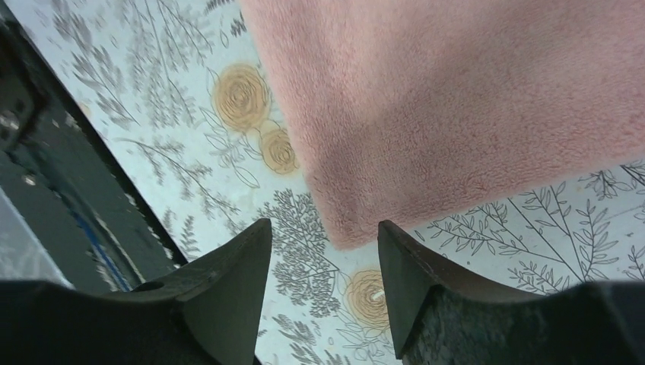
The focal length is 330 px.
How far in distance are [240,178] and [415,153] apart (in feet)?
0.37

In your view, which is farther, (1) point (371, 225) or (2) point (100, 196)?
(2) point (100, 196)

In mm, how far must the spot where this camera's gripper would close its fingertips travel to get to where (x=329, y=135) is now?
52

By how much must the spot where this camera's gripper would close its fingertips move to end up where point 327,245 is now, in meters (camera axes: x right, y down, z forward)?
(0.002, 0.019, 0.053)

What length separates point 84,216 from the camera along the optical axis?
268 mm

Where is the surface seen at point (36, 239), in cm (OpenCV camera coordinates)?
(-26.2, 4.7, 29.5)

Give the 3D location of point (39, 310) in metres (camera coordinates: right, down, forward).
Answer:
(-0.029, 0.013, 0.034)

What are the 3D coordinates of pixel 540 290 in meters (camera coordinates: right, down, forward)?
(0.109, 0.053, 0.166)

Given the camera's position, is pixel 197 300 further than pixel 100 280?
No

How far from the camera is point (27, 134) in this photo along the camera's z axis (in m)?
0.27

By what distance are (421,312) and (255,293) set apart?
0.198 feet

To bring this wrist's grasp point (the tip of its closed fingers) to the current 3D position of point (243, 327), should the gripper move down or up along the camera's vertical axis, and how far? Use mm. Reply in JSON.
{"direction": "down", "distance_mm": 25}

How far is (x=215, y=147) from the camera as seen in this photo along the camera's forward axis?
0.21 meters

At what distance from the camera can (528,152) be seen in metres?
0.14

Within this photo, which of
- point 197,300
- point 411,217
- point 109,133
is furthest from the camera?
point 109,133

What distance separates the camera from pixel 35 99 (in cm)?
25.4

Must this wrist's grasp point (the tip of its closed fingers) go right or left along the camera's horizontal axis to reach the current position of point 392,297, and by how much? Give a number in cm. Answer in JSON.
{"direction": "right", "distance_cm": 2.4}

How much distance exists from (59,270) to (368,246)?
0.28 metres

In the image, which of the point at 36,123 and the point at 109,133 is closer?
the point at 109,133

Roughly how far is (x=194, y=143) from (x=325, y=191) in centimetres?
9.8

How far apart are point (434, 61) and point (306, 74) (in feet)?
0.22

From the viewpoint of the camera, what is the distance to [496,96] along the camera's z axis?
0.460 feet

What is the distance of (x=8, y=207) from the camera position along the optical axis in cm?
30.0

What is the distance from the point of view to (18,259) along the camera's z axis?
1.022ft

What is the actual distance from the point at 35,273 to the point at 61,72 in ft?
0.63

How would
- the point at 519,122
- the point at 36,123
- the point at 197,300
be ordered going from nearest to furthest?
1. the point at 197,300
2. the point at 519,122
3. the point at 36,123

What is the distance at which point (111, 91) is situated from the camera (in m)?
0.23
